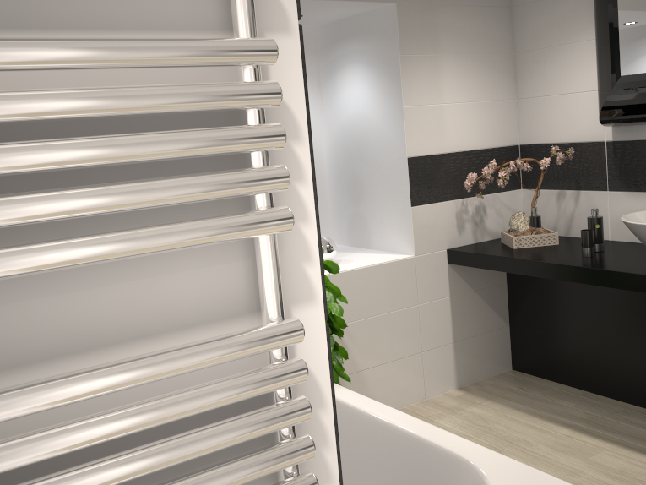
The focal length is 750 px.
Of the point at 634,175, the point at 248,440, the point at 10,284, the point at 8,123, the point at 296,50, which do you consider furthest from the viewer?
the point at 634,175

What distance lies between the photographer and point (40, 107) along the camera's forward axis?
513mm

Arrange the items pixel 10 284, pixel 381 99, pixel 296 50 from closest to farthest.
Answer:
pixel 10 284 < pixel 296 50 < pixel 381 99

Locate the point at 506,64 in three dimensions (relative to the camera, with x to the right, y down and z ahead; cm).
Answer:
(112, -109, 448)

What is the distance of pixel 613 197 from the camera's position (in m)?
4.07

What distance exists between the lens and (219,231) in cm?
59

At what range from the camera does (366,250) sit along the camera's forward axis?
4547 millimetres

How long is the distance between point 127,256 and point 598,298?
12.7 ft

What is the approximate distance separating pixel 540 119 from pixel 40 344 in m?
4.22

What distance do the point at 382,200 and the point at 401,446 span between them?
2.28 metres

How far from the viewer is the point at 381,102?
14.0 ft

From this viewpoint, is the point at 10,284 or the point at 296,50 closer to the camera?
the point at 10,284

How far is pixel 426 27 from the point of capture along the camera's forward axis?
13.6 feet

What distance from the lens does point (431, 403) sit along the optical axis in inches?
169

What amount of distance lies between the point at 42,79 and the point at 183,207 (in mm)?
146

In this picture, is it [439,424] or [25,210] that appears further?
[439,424]

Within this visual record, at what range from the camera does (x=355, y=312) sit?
4022mm

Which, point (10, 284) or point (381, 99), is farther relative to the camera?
point (381, 99)

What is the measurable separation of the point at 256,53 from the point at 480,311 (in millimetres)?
4095

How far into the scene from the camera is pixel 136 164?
604 mm

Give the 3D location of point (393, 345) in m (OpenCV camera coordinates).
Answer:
(0.39, 0.57, 4.18)

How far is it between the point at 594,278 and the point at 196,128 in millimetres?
3204

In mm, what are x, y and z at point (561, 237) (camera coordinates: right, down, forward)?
(1426, -32, 4399)
